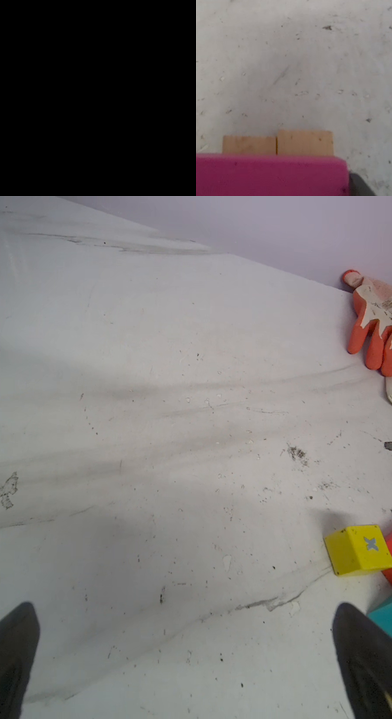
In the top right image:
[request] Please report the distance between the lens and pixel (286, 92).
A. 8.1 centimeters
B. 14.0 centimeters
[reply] B
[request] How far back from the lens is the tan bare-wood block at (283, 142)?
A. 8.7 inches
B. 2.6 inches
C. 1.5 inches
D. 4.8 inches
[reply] D
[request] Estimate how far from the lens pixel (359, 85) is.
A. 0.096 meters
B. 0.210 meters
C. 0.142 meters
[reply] C
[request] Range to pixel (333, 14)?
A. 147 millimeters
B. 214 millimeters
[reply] A
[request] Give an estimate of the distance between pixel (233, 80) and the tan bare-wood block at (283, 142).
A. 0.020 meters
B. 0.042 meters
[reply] B
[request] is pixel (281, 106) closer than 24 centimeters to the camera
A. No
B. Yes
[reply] B
